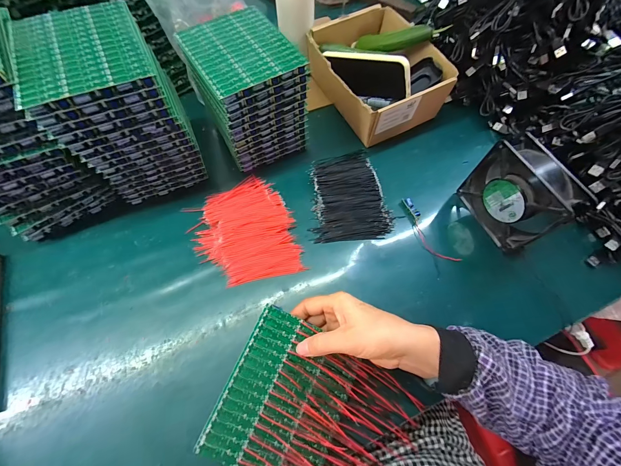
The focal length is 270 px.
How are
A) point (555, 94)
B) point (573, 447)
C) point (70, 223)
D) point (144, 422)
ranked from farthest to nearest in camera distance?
point (555, 94)
point (70, 223)
point (144, 422)
point (573, 447)

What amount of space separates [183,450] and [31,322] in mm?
253

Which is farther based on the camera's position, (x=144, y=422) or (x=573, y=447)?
(x=144, y=422)

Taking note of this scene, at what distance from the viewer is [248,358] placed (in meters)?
0.29

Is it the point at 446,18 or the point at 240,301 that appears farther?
the point at 446,18

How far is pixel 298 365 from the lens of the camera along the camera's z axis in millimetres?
296

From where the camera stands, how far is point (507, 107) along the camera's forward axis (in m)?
0.47

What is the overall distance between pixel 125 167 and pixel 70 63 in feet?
0.39

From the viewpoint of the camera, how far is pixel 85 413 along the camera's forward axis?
308mm

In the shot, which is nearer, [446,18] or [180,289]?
[180,289]

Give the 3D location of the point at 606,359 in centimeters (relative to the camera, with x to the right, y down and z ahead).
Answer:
(103.4, 44.3, 95.8)

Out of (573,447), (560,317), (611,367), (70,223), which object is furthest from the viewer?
(611,367)

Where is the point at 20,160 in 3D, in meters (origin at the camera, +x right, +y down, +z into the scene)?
(-0.327, -0.082, 0.309)

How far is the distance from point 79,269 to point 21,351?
11.1 cm

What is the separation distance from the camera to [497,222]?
1.288 ft

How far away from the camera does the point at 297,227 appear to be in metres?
0.42

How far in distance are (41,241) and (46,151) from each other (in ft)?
0.53

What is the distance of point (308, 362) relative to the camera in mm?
299

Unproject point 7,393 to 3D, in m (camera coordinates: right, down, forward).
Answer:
(-0.353, 0.186, 0.319)

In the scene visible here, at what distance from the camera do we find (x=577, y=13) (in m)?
0.38

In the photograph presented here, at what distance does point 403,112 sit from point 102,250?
50.1 centimetres

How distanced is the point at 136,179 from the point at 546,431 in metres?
0.56

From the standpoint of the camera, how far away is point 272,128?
409 mm
